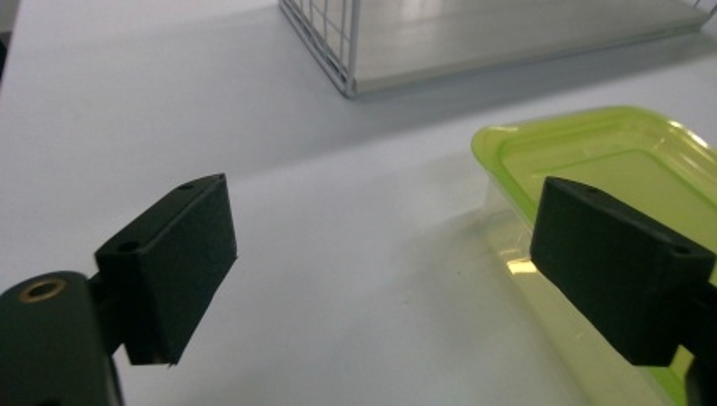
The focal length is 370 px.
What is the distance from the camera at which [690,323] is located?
68mm

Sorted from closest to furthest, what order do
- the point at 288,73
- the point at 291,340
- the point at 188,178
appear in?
1. the point at 291,340
2. the point at 188,178
3. the point at 288,73

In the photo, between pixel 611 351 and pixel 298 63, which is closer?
pixel 611 351

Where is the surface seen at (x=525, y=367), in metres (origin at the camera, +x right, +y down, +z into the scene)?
(0.067, 0.066, 0.147)

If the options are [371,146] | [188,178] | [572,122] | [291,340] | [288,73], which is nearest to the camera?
[291,340]

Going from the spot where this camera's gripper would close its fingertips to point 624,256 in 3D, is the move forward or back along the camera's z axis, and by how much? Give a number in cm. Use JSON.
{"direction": "back", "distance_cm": 3.7}

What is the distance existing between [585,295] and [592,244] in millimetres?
12

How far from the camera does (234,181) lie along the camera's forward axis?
196 mm

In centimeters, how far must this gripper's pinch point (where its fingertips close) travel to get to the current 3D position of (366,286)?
6.3

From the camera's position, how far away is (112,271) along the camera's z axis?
6.6cm

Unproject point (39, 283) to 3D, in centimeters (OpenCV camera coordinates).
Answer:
(-5.7, 1.4, 6.6)

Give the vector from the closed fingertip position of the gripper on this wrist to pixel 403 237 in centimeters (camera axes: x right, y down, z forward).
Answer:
(1.2, 1.5, 7.1)

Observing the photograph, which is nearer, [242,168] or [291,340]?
[291,340]

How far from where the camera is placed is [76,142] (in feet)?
0.68

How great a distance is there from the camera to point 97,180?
190 millimetres

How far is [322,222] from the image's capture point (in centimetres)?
18.4

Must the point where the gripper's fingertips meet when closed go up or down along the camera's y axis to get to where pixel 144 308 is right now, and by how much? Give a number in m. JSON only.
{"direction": "down", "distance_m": 0.018}

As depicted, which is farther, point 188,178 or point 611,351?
point 188,178

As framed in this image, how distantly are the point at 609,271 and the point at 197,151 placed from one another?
0.657ft

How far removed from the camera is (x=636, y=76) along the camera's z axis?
1.008 ft

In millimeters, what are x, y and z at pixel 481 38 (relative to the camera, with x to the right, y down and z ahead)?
(98, -133, 294)

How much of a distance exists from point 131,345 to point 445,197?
163 millimetres

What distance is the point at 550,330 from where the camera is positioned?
158mm

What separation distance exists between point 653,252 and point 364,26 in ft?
0.89

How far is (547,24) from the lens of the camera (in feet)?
1.05

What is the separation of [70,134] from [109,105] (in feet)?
0.10

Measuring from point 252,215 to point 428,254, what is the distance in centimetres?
8.9
